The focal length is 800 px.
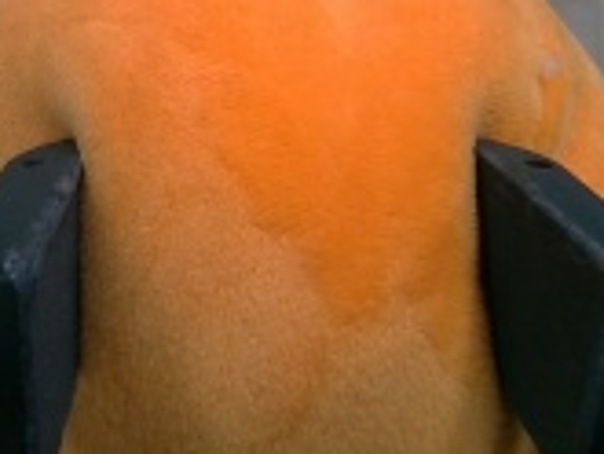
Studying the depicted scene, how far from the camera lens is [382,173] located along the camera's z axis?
0.087m

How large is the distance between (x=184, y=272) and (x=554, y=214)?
0.037 metres

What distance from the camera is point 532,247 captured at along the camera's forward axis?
82mm

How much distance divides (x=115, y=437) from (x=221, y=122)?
0.036 metres

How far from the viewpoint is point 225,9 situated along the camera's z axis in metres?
0.088

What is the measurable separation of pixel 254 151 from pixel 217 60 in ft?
0.037

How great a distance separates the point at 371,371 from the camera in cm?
8.1

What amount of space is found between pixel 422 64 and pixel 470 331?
3.0cm

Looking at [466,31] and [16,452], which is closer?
[16,452]

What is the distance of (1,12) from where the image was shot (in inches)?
3.82

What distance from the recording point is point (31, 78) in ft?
0.305

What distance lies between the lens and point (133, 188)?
85 millimetres

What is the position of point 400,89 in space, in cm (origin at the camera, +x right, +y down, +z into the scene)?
(1.1, -1.6, 9.0)

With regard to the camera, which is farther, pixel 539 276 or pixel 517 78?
pixel 517 78

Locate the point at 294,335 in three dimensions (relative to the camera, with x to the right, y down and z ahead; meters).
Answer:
(-0.001, 0.011, 0.082)

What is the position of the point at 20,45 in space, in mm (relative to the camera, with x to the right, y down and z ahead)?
(-35, -22, 94)

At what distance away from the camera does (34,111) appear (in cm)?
9.4

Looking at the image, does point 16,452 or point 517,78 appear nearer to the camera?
point 16,452

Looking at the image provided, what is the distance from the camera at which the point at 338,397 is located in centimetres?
8.0
